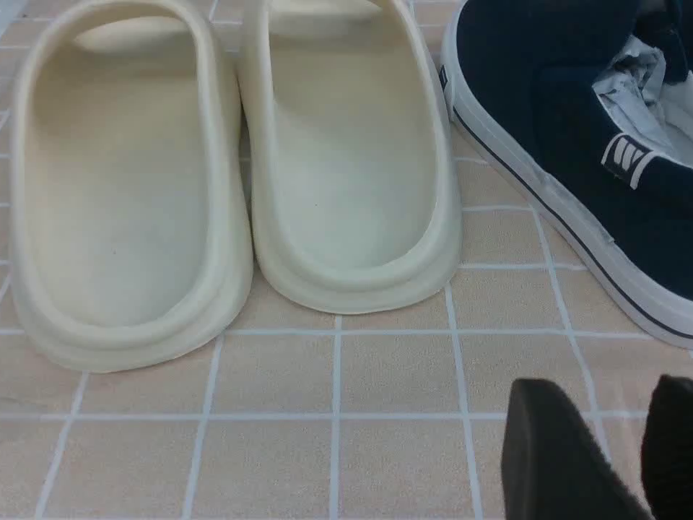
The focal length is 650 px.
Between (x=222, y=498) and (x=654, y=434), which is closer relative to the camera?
(x=654, y=434)

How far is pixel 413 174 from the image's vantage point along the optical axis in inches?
12.19

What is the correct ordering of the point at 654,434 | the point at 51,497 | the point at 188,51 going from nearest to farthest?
1. the point at 654,434
2. the point at 51,497
3. the point at 188,51

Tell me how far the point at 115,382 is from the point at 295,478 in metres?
0.08

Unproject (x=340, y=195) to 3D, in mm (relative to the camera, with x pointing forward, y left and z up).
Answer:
(308, 3, 31)

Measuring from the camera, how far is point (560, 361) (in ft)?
0.85

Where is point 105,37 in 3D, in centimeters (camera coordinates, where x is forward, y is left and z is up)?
(32.9, 12.0, 11.1)

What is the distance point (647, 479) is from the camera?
0.11m

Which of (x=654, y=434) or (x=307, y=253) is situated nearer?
(x=654, y=434)

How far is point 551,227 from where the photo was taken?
1.040 feet

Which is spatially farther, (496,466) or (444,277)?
(444,277)

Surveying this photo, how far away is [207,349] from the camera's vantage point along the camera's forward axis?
0.26 m

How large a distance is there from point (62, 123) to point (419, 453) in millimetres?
228

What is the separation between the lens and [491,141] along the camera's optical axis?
344mm

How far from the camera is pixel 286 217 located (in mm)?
272

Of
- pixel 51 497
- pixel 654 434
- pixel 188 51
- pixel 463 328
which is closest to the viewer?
pixel 654 434

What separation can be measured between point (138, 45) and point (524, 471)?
0.31 meters

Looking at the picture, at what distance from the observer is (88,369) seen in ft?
0.82

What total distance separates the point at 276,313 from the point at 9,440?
0.11 meters

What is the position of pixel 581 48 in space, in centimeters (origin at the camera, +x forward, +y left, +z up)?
(29.2, -10.5, 9.4)

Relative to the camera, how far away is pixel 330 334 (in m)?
0.27

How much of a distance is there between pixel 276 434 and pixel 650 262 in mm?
162

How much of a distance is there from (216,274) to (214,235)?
1.8 cm
